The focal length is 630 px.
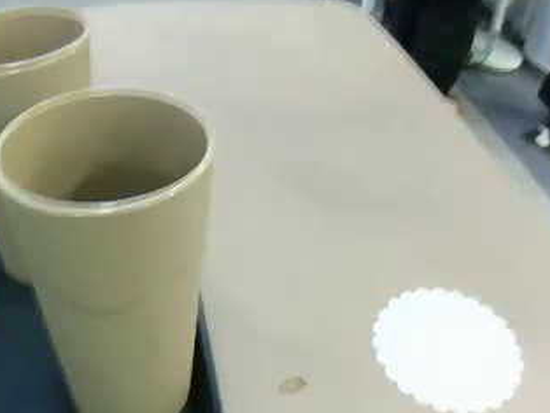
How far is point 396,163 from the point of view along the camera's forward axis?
0.537 m

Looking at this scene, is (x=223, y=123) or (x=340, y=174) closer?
(x=340, y=174)

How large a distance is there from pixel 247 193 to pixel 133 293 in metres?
0.257

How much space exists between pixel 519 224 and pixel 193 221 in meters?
0.341

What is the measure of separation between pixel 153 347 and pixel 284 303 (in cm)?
14.7

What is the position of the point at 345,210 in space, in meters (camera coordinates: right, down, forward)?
(0.054, 0.003, 0.479)

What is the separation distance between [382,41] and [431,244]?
0.366m

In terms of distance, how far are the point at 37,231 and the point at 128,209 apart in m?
0.036

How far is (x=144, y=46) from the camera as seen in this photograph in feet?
2.231

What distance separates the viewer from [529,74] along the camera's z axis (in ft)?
9.275

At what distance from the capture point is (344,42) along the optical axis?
0.727 m

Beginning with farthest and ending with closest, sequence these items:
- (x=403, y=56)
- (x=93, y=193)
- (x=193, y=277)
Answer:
(x=403, y=56)
(x=93, y=193)
(x=193, y=277)

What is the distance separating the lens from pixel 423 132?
58.3 cm

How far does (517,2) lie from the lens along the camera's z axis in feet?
10.458

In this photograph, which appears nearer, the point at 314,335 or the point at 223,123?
the point at 314,335

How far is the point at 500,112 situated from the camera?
2465 millimetres

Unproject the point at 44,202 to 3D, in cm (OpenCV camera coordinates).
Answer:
(-7.7, -0.3, 20.3)

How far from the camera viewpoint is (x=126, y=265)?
0.221 metres

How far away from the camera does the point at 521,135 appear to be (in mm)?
2341

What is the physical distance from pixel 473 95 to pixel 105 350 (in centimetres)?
252.0

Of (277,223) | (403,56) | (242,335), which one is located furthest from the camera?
(403,56)

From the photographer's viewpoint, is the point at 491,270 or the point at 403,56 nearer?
the point at 491,270

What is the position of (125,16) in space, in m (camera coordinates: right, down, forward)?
(-0.178, -0.238, 0.747)
